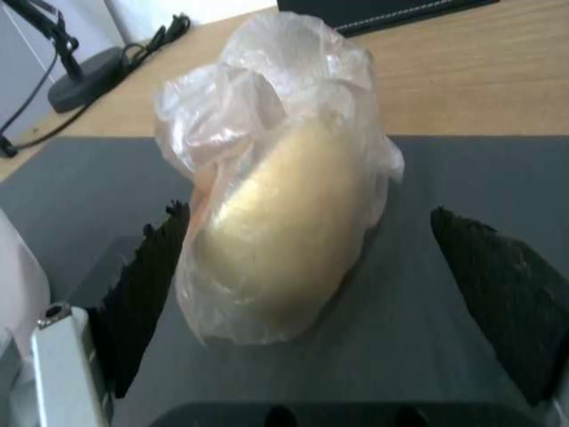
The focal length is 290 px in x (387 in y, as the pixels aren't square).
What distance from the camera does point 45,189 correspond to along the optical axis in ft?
1.109

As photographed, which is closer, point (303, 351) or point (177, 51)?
point (303, 351)

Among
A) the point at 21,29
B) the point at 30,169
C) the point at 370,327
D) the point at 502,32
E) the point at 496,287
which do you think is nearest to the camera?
the point at 496,287

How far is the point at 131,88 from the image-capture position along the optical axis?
46.4cm

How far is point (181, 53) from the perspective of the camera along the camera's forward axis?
488mm

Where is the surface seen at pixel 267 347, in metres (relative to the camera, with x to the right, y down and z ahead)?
(-0.009, 0.048, 0.136)

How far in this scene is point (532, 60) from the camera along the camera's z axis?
6.99 inches

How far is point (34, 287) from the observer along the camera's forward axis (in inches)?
6.98

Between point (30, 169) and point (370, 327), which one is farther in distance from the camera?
point (30, 169)

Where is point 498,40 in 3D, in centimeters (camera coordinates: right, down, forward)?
(15.0, -9.1, 20.3)

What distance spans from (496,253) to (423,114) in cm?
11.4

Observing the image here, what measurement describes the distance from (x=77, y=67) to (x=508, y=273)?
66.4cm

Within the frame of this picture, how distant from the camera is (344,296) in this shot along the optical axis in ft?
0.442

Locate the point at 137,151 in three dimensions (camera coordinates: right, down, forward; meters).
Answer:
(-0.158, -0.048, 0.309)

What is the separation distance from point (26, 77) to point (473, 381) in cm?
111.4

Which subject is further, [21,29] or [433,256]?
[21,29]

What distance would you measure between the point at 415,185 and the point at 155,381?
15.7 cm

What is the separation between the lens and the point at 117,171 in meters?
0.300

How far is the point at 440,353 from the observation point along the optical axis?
11.0 cm

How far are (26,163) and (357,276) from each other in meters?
0.488

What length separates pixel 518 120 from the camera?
0.153 m

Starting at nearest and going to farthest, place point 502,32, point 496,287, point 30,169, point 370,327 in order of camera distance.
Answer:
point 496,287, point 370,327, point 502,32, point 30,169

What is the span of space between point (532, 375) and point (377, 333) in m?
0.054
